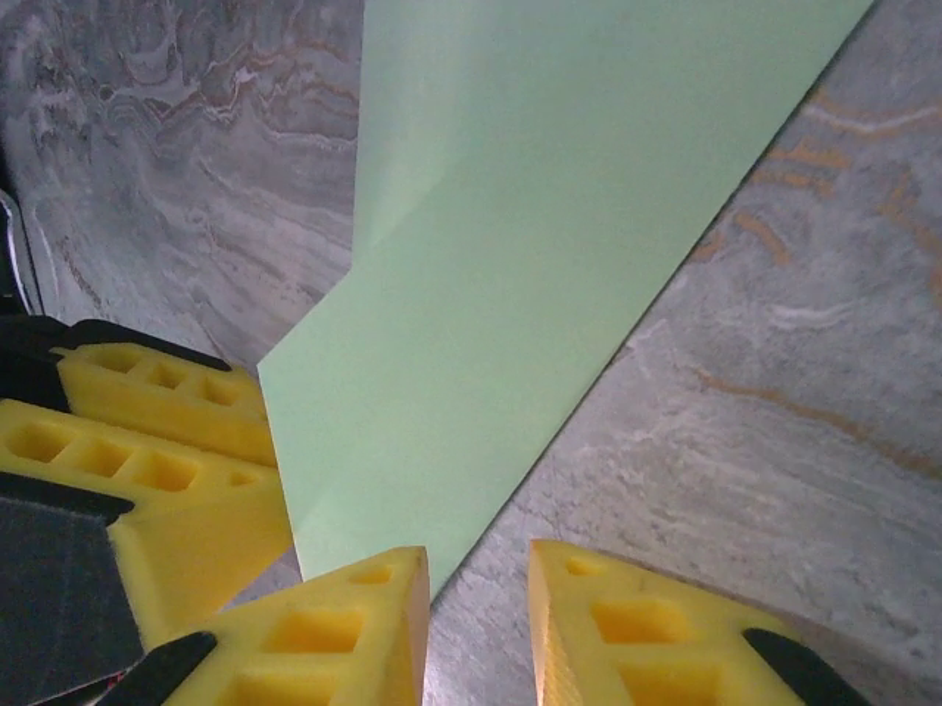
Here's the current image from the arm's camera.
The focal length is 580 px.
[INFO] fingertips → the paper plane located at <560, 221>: 2.3 inches
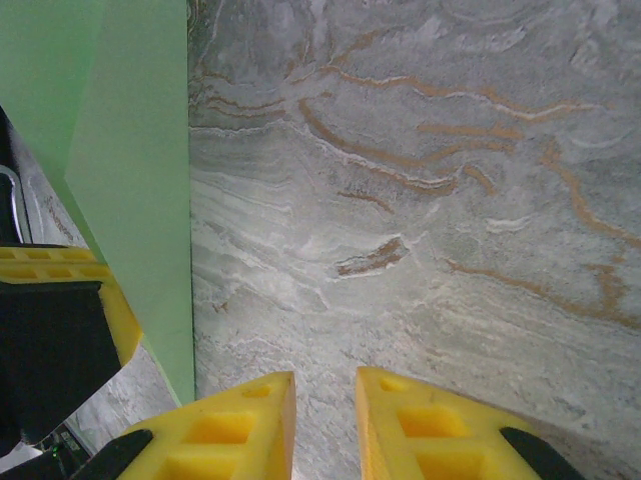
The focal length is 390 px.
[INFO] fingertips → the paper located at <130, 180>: 4.3 inches
